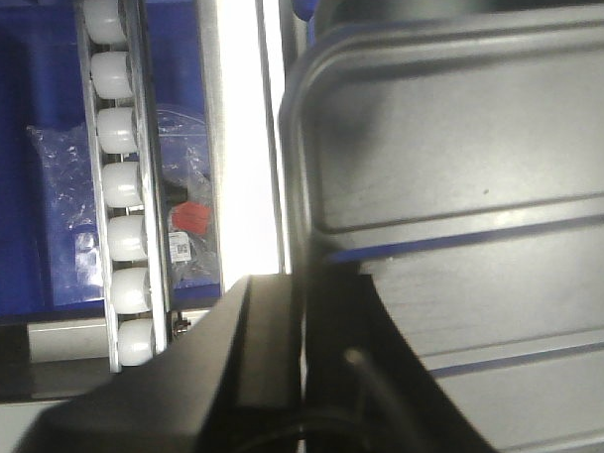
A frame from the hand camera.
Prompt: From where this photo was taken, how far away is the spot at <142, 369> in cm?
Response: 7.6cm.

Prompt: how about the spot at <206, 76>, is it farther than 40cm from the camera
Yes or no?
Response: No.

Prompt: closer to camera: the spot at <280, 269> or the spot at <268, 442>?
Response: The spot at <268, 442>, by the look of it.

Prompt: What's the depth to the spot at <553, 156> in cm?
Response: The camera is 12.1cm from the spot at <553, 156>.

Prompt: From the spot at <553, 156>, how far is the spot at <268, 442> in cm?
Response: About 9.4cm.

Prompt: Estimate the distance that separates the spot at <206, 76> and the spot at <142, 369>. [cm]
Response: Approximately 23.5cm.

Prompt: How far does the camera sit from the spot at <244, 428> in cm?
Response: About 7.6cm.

